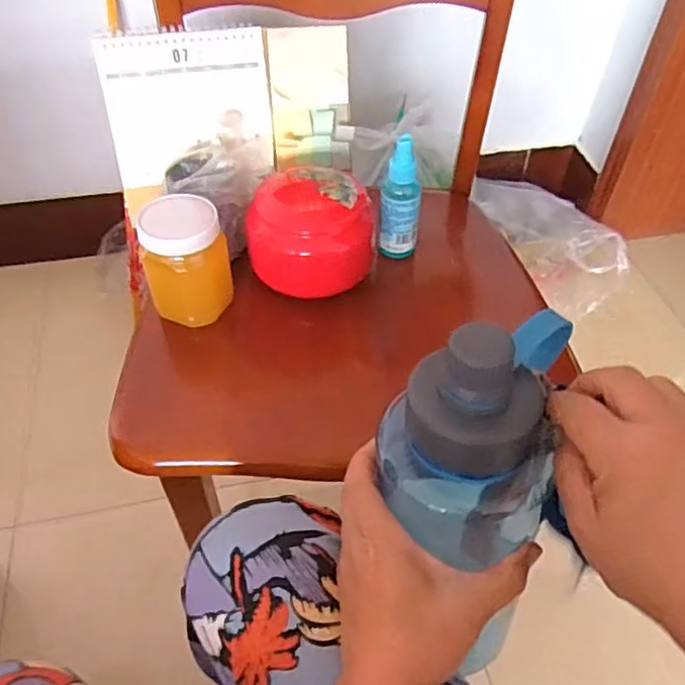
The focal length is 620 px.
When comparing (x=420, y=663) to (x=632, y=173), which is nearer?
(x=420, y=663)

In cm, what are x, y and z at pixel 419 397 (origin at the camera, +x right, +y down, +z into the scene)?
(4.2, 3.0, 33.4)

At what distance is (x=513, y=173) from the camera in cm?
136.5

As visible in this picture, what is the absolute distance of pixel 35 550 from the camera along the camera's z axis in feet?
2.930

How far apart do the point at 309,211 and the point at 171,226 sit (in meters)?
0.127

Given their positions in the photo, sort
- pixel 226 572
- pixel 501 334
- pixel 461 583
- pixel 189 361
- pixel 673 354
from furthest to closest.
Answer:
pixel 673 354 → pixel 189 361 → pixel 226 572 → pixel 461 583 → pixel 501 334

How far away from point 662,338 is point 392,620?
3.276 ft

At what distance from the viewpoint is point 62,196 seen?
133.5cm

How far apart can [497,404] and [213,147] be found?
0.431 metres

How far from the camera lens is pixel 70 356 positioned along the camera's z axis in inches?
43.34

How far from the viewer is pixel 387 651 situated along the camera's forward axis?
1.082 feet

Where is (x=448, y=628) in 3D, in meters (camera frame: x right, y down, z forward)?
(0.057, 0.155, 0.333)

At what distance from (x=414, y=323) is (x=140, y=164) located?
343 millimetres

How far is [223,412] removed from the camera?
53.4 cm

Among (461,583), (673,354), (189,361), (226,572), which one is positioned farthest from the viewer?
(673,354)

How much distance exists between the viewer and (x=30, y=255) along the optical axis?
53.10 inches

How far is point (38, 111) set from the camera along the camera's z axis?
121.7 centimetres

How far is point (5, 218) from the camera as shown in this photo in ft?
4.223

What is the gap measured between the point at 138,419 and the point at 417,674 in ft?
1.006

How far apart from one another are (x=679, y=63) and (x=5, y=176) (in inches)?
50.32

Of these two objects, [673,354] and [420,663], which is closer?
[420,663]

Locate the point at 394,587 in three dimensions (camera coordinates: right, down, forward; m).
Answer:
(0.029, 0.137, 0.344)

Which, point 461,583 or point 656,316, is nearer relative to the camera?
point 461,583
